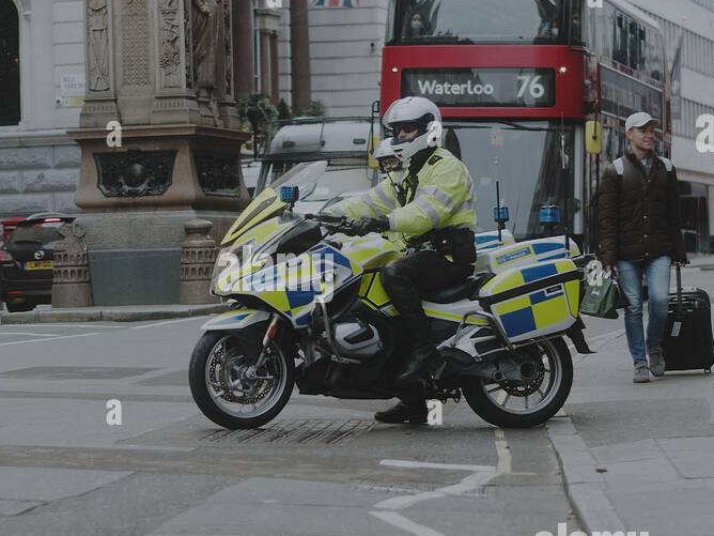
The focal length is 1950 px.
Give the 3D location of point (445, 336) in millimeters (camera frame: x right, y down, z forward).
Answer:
(509, 396, 11313)

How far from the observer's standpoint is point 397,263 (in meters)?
11.2

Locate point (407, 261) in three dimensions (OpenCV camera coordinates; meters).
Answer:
(0.29, -0.04, 11.25)

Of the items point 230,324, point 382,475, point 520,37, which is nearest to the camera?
point 382,475

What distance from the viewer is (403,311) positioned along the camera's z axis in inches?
439

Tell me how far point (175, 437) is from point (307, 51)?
42.5 meters

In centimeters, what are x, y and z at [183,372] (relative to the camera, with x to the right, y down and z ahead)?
(-138, 83, 1552)

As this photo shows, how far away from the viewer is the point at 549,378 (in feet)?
38.2

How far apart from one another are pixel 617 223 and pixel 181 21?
13.5 m

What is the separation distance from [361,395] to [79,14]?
30.3m

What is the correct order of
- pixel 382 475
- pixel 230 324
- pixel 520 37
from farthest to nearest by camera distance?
pixel 520 37 > pixel 230 324 > pixel 382 475

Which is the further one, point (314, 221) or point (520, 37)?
point (520, 37)

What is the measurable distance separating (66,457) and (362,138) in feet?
76.2

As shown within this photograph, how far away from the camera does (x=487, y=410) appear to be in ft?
37.5

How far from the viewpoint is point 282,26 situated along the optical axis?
172ft

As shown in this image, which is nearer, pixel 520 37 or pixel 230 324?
pixel 230 324

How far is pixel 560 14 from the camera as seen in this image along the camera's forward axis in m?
25.4

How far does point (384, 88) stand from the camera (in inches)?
990

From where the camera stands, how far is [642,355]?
14.5 metres

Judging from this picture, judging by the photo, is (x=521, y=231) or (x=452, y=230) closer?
(x=452, y=230)

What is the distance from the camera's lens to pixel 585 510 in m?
7.93

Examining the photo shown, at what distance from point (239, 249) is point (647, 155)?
14.0 feet

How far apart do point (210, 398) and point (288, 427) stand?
2.17 feet
